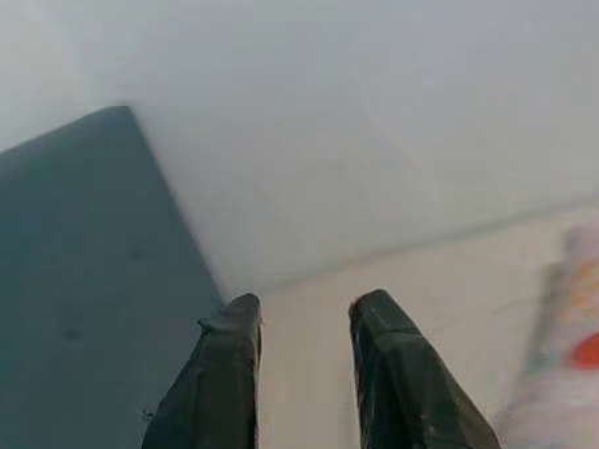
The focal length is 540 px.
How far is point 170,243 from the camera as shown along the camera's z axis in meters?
0.814

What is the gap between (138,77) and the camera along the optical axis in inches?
34.06

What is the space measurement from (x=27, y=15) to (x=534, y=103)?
2.624ft

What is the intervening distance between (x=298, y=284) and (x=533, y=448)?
22.94 inches

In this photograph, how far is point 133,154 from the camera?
0.786 metres

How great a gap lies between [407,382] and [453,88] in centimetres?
85.0

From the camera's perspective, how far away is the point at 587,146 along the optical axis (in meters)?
0.894

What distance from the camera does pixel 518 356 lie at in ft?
2.065

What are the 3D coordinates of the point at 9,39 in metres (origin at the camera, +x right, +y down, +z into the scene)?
(-0.448, -0.288, 0.807)

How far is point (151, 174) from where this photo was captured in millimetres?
829

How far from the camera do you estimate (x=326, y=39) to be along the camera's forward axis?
841mm

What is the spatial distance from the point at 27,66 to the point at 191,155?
294 mm

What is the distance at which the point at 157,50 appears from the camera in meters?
0.848

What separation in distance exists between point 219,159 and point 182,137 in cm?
7.3

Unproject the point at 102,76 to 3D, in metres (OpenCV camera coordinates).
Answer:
(-0.323, -0.243, 0.865)

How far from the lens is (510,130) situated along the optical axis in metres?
0.886

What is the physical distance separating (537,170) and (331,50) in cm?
38.6

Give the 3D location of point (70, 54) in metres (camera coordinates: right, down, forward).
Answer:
(-0.370, -0.275, 0.850)
